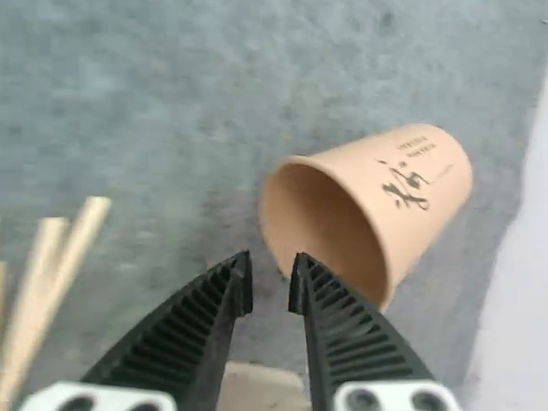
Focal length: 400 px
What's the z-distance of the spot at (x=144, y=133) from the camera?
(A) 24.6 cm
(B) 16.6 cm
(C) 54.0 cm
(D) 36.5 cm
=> B
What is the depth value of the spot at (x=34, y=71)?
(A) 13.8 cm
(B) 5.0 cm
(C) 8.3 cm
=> A
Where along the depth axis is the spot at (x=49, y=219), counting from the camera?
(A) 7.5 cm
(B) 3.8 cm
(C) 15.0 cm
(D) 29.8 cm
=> C
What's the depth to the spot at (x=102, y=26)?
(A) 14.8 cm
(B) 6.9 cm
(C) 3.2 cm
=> A
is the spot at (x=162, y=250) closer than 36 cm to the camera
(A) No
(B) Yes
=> B
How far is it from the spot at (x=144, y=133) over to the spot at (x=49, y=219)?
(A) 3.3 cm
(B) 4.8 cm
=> B
